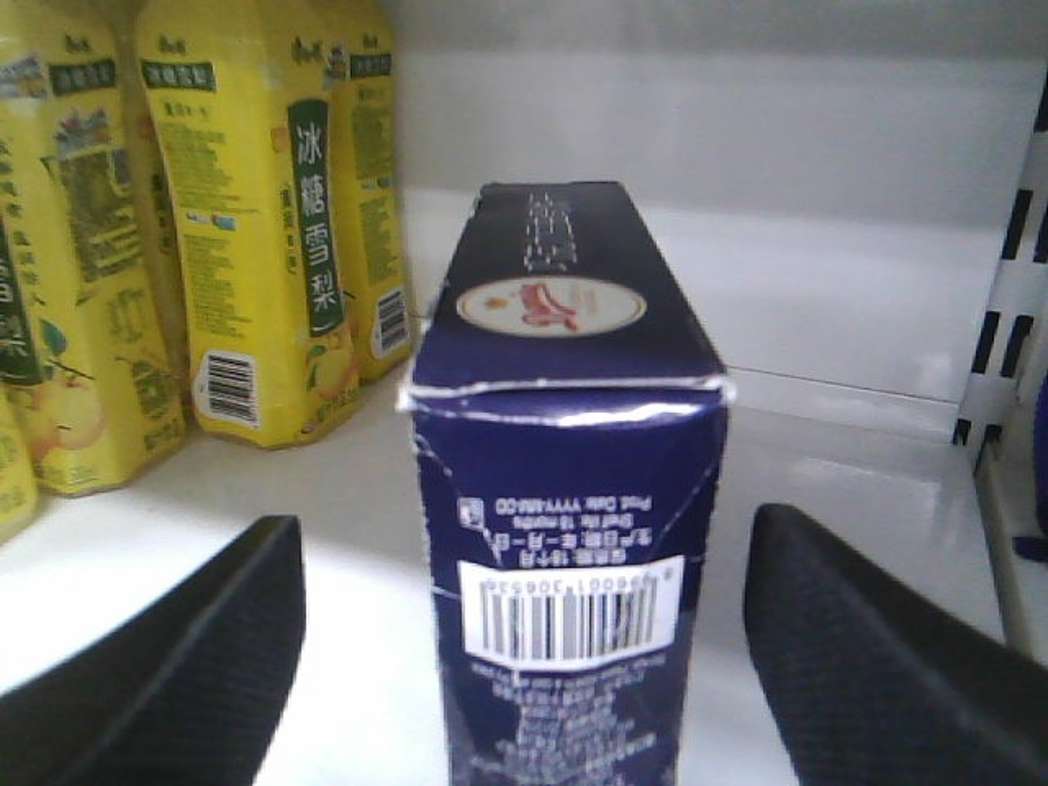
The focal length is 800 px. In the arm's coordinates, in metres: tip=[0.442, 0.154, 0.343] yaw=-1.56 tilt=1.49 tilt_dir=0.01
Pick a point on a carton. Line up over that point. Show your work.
Carton: at (564, 541)
Spot straight below the gripper: (527, 570)
Offset right in the image ≈ 0.005 m
Offset up in the image ≈ -0.009 m, ignoring height (the point only appears above the landing spot because of the viewpoint)
Image right, in the arm's axes = (cos(yaw), sin(yaw)) = (cos(-1.56), sin(-1.56)) = (0.011, -1.000)
Image up, in the arm's axes = (-sin(yaw), cos(yaw)) = (1.000, 0.011)
Move = offset right × image right + offset up × image up = 0.005 × (0.011, -1.000) + (-0.009) × (1.000, 0.011) = (-0.009, -0.005) m
Goal = tip + move = (0.442, 0.154) + (-0.009, -0.005) = (0.433, 0.149) m
Length of the move = √((-0.009)² + (-0.005)²) = 0.010 m
Lined up before the move (within 0.02 m)? 0.010 < 0.02, so yes
